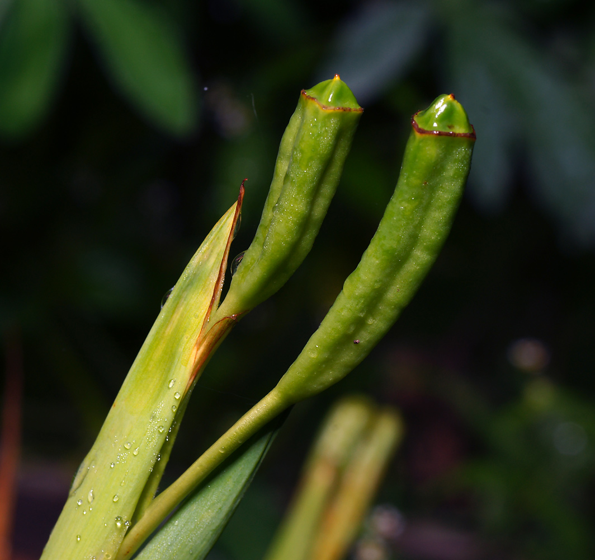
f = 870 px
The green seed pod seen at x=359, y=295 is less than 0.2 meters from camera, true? Yes.
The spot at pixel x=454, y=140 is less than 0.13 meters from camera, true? Yes.
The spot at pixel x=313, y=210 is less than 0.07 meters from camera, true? No.
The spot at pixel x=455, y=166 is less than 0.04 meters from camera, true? No.
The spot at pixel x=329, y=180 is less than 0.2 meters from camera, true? Yes.
